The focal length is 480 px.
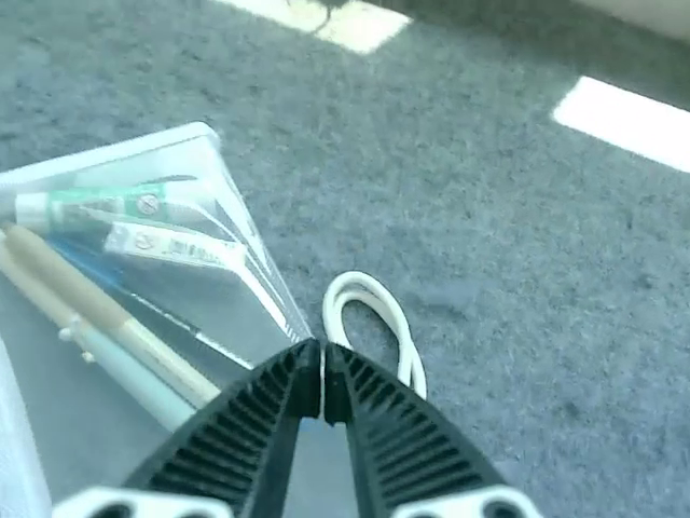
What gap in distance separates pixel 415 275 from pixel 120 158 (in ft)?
0.510

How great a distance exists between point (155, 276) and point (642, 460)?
0.250 m

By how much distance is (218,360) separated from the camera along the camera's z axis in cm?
21.4

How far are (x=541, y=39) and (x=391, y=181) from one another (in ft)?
0.678

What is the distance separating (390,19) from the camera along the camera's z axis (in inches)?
13.92

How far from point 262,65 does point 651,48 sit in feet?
1.113

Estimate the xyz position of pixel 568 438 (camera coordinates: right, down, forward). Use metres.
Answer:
(0.102, 0.086, 0.235)

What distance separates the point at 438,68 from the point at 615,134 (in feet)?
0.447

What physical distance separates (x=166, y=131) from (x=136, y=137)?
0.017 metres

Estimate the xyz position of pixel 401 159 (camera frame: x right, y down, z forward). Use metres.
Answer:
(0.027, -0.061, 0.293)

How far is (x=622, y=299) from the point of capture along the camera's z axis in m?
0.282

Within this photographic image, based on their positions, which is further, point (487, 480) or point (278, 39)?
point (278, 39)

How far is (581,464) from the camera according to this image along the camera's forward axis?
231 mm

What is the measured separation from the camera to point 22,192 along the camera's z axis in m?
0.209

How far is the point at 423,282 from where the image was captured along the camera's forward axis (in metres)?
0.257

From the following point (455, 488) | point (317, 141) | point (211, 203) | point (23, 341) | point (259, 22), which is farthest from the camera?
point (259, 22)

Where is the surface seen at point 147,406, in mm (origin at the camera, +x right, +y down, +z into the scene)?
(-83, 58, 192)

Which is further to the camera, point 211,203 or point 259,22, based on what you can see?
point 259,22

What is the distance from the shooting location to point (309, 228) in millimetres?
256

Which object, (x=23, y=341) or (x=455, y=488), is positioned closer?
(x=455, y=488)

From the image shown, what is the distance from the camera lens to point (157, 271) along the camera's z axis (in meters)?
0.225

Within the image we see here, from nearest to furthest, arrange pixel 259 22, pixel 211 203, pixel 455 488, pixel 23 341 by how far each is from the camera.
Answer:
pixel 455 488
pixel 23 341
pixel 211 203
pixel 259 22

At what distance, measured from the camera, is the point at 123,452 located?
19.0 cm
